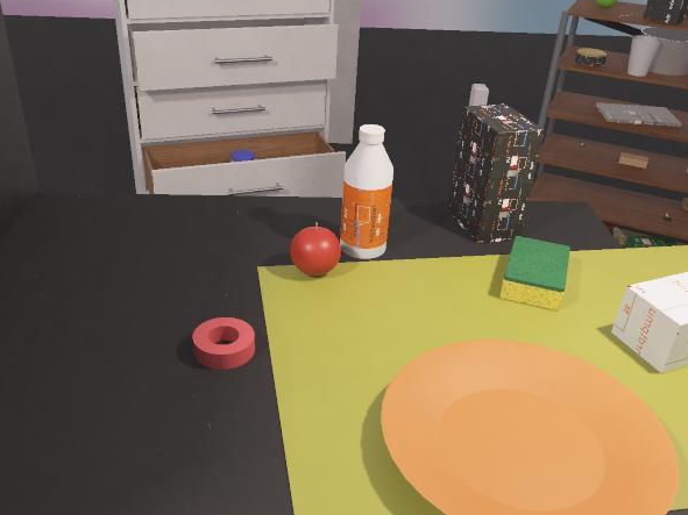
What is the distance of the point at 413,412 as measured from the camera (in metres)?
0.633

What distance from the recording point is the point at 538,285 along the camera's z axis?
0.800m

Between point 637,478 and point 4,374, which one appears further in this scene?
point 4,374

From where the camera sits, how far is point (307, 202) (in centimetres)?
101.8

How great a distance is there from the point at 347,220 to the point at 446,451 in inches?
14.02

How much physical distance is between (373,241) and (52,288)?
15.21 inches

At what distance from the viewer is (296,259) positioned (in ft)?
2.702

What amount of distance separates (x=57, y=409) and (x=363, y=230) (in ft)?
1.357

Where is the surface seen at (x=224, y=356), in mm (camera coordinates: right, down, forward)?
(-119, 98, 682)

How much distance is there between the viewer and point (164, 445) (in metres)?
0.599

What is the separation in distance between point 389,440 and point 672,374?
0.332 metres

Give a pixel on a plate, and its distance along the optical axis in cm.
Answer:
[530,445], 61.6 cm

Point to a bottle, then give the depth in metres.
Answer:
[367, 197], 0.845 metres

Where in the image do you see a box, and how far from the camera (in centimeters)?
(494, 171), 88.6 centimeters

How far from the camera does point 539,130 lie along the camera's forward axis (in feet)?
2.871

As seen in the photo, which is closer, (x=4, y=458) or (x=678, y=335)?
(x=4, y=458)

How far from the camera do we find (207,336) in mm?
704

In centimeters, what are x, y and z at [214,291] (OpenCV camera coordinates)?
(-15.1, 3.9, 80.9)

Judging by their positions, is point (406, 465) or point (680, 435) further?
point (680, 435)

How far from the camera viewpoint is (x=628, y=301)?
74.8 cm
